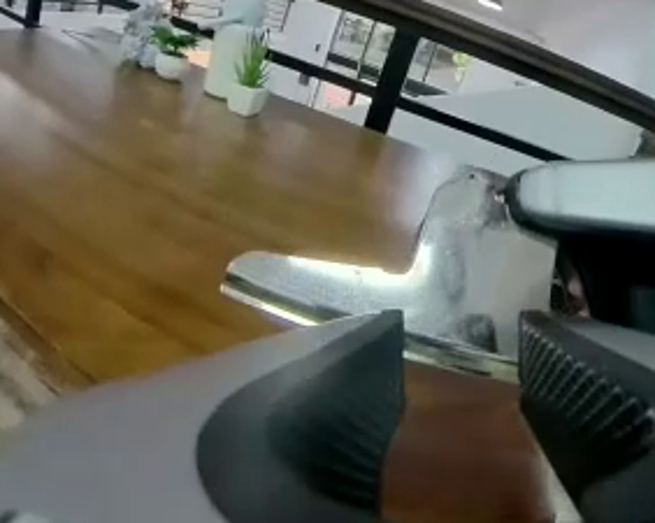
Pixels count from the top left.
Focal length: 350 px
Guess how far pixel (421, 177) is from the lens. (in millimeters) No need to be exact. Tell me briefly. Its depth is about 509 mm.
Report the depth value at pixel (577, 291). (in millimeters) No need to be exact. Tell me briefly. Somewhere near 132 mm.
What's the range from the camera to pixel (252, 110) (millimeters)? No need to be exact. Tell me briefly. The depth is 537 mm.
